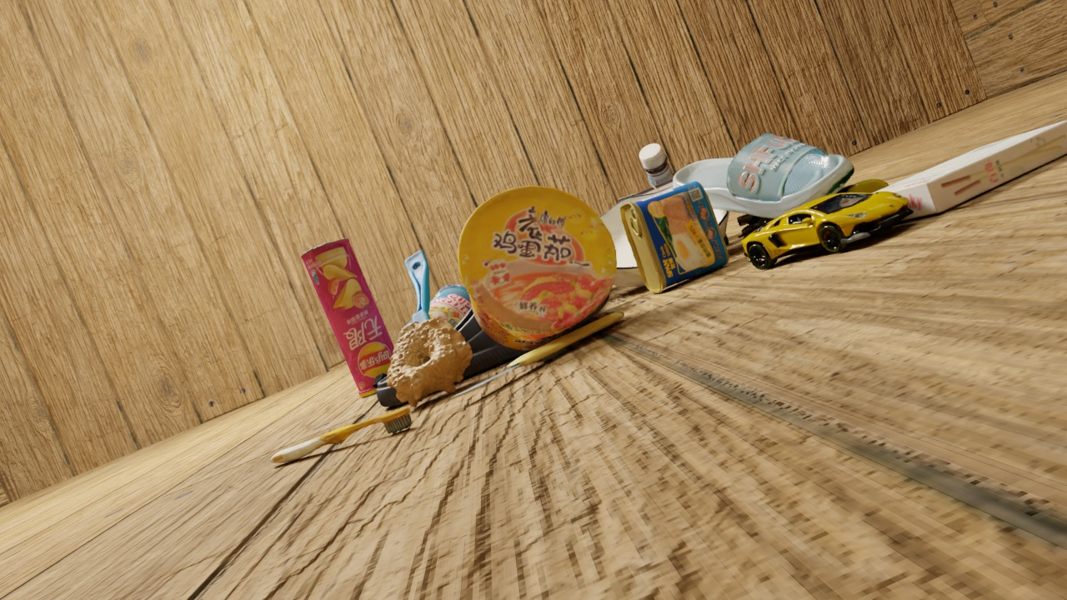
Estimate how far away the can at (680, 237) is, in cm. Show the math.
Edge pixels: (660, 194), (690, 279)
Physical size parallel to the image plane ≈ 9.7 cm
Size in pixels = √((690 - 660)² + (279 - 194)²) = 90 px
Focal length ≈ 760 px
Distance from the camera = focal length · physical size / size in pixels = 760 · 9.7 / 90 = 81.9 cm
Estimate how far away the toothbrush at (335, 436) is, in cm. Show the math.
Edge pixels: (272, 462), (410, 416)
Physical size parallel to the image plane ≈ 12.0 cm
Size in pixels = √((410 - 272)² + (462 - 416)²) = 145 px
Distance from the camera = focal length · physical size / size in pixels = 760 · 12.0 / 145 = 62.9 cm
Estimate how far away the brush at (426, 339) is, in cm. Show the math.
Edge pixels: (422, 250), (397, 399)
Physical size parallel to the image plane ≈ 15.2 cm
Size in pixels = √((422 - 397)² + (399 - 250)²) = 151 px
Distance from the camera = focal length · physical size / size in pixels = 760 · 15.2 / 151 = 76.5 cm
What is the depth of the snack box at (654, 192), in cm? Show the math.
Edge pixels: (605, 216), (729, 213)
Physical size parallel to the image plane ≈ 17.9 cm
Size in pixels = √((729 - 605)² + (216 - 213)²) = 124 px
Distance from the camera = focal length · physical size / size in pixels = 760 · 17.9 / 124 = 109.7 cm
